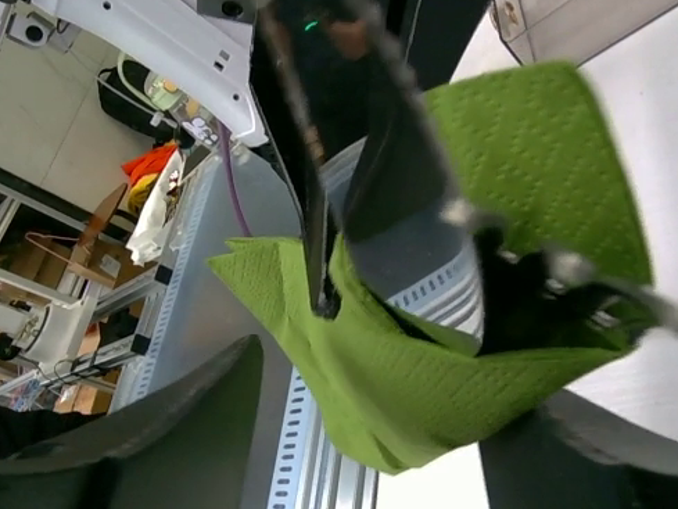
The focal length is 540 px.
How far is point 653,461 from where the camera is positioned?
0.210ft

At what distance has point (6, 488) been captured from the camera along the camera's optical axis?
48 mm

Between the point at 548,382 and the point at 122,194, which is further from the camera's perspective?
the point at 122,194

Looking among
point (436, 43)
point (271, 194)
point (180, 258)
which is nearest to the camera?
point (436, 43)

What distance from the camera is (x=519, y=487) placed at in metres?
0.098

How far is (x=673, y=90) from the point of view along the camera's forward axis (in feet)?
1.241

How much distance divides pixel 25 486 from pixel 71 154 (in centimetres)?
294.0

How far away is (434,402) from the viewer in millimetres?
101

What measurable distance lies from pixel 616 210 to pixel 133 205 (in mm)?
2591

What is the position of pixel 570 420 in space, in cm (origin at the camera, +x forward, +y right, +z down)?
(8.4, 3.8, 2.7)

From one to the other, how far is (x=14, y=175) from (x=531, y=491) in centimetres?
286.3

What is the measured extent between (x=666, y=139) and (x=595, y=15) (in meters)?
0.165

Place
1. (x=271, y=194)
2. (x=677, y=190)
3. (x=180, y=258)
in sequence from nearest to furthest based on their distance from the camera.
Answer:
(x=677, y=190) < (x=271, y=194) < (x=180, y=258)

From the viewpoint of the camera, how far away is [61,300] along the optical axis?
100.57 inches

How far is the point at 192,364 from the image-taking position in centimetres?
71.4

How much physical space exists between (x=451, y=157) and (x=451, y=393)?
0.043 metres

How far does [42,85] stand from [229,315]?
244.9 cm

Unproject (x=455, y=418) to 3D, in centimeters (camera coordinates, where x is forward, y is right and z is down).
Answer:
(10.0, 2.2, 3.1)

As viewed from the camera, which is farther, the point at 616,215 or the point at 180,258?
the point at 180,258

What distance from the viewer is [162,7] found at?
0.420 meters

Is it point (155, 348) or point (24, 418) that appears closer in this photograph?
point (155, 348)

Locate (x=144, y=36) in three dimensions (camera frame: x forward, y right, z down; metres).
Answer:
(0.421, -0.145, -0.162)

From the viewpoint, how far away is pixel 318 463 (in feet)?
1.506
